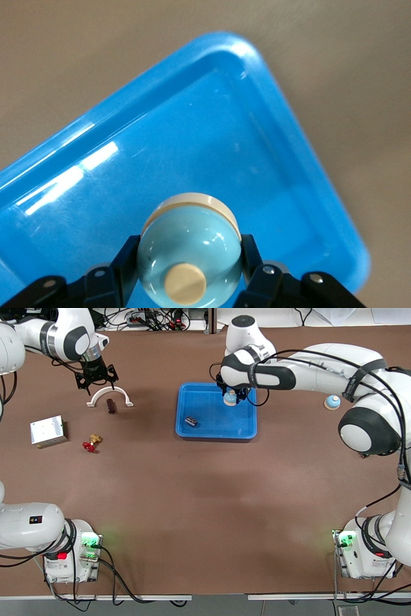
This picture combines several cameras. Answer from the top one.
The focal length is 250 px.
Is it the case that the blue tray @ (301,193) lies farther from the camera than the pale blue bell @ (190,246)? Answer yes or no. Yes.
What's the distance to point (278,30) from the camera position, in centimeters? Around 21.2 centimeters.
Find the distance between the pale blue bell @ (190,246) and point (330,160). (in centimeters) Around 17.6 centimeters.
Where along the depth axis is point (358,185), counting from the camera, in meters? Its depth is about 0.242 meters.
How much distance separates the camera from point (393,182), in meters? Depth: 0.242 meters.
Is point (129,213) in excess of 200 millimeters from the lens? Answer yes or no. Yes.
